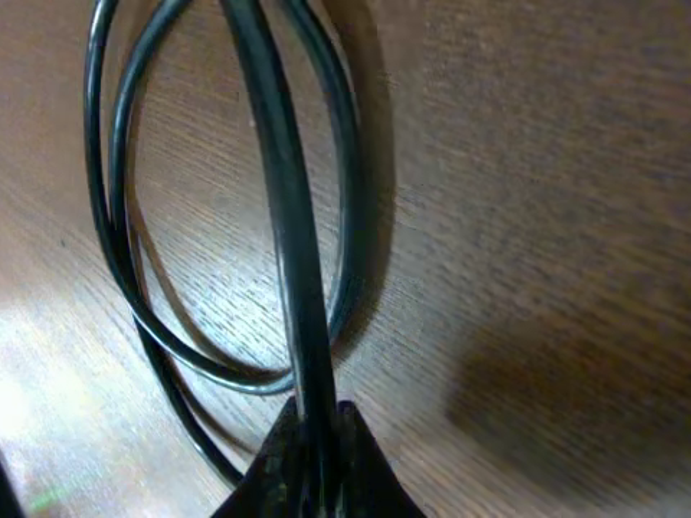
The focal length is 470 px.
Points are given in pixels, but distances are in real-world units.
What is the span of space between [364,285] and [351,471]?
0.050 m

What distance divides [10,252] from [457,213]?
33.9 centimetres

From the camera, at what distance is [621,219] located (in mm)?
73

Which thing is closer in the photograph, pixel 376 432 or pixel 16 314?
pixel 376 432

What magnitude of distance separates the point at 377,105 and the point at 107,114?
5.36 inches

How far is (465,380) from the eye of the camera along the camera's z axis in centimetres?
9.5

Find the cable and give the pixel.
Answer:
[281,202]

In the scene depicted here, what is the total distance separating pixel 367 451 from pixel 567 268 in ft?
0.146

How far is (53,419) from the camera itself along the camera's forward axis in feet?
0.996

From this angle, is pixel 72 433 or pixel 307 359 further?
pixel 72 433

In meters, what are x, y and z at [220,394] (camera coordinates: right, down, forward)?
(-0.042, 0.046, 0.157)

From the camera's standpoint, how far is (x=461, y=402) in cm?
9.7

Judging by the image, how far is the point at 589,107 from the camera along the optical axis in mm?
74

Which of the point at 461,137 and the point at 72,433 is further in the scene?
the point at 72,433

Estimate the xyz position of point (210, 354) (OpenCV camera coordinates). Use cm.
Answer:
(-4.6, 3.3, 15.8)

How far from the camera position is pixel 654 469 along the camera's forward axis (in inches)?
2.97

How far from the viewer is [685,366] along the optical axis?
71 millimetres

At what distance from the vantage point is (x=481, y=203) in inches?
3.44
